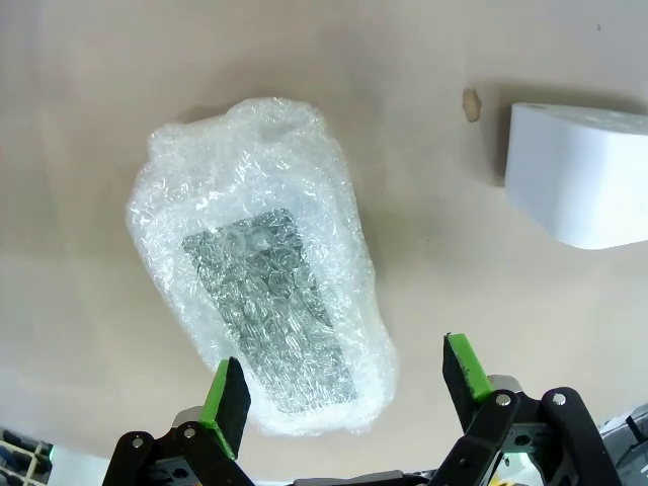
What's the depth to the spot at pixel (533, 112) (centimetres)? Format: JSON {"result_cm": 12.9}
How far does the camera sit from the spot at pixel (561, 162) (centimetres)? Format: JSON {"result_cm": 11.4}
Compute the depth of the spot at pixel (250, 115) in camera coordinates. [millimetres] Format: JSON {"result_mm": 112}
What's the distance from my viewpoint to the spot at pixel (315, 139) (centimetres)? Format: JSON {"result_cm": 12.3}
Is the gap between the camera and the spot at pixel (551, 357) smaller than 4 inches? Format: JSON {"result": false}
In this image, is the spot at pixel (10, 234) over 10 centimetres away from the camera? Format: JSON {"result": true}
